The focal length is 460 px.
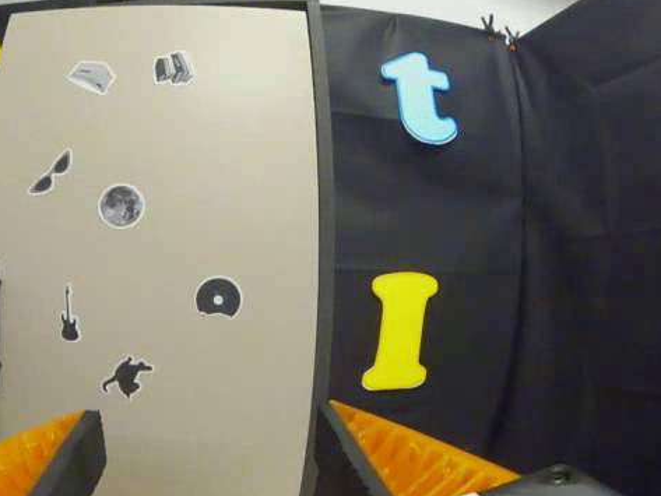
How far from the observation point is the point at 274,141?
0.456 meters

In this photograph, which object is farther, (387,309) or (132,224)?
(387,309)

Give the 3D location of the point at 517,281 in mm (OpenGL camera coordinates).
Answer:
(517, -110, -1150)

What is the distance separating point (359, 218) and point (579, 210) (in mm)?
562

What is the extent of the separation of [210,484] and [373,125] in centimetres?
91.7

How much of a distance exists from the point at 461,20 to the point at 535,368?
3.841 feet

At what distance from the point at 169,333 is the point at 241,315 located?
0.076m

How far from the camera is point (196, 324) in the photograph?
43.0cm

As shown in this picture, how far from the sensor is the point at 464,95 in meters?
1.139

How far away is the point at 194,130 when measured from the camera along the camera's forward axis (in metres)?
0.444

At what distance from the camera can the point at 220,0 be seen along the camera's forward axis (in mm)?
463

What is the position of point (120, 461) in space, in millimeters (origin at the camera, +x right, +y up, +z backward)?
(-209, -278, -406)

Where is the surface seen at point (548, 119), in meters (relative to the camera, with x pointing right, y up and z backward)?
(0.622, 0.363, -1.085)

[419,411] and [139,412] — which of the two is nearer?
[139,412]

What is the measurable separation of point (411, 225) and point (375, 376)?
41.5 centimetres

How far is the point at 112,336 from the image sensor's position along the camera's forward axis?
16.33 inches

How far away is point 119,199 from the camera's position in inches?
16.74

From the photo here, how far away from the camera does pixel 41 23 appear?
1.383ft

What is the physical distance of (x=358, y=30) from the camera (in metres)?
1.091

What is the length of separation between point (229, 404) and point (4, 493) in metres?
0.373

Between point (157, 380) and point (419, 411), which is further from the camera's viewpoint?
point (419, 411)
